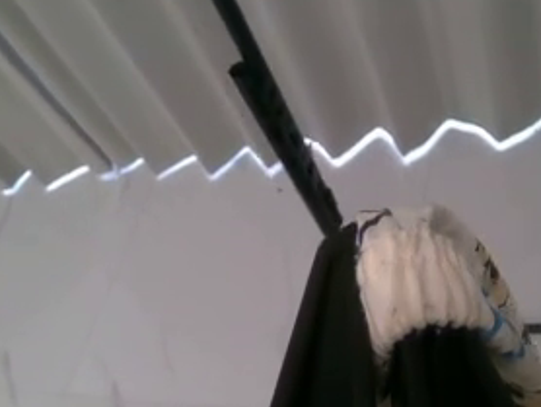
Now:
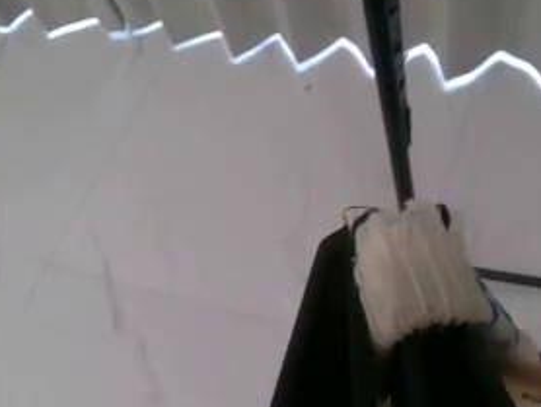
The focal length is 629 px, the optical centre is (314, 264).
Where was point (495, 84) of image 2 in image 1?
[449, 150]
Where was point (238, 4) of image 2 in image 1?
[204, 128]
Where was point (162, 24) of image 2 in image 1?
[143, 159]
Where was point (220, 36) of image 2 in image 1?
[195, 159]
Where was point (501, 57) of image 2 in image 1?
[450, 124]
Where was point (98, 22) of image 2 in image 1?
[88, 169]
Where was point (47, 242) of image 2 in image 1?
[60, 375]
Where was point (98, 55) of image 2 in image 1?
[91, 197]
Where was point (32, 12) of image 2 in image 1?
[30, 172]
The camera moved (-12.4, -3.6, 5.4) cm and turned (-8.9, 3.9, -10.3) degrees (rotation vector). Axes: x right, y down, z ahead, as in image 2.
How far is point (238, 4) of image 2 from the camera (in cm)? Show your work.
In image 1: (204, 128)
Lens distortion: small
Corrected for the turn = (204, 128) rotated by (8.9, -3.9, 10.3) degrees = (190, -4)
Shift in x = 190 - 238 = -48 px
Pixels from centre = 190 - 314 = -124 px
Depth = (focal length × move right - pixels from centre × move ahead) / shift = (629 × (-12.4) - (-124) × 5.4) / (-48) = (-7799.6 - (-669.6)) / (-48) = -7130 / (-48) = 148.5 cm
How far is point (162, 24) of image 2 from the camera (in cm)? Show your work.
In image 1: (143, 159)
Lens distortion: small
Corrected for the turn = (143, 159) rotated by (8.9, -3.9, 10.3) degrees = (120, 17)
Shift in x = 120 - 162 = -42 px
Pixels from centre = 120 - 314 = -194 px
Depth = (focal length × move right - pixels from centre × move ahead) / shift = (629 × (-12.4) - (-194) × 5.4) / (-42) = (-7799.6 - (-1047.6)) / (-42) = -6752 / (-42) = 160.8 cm
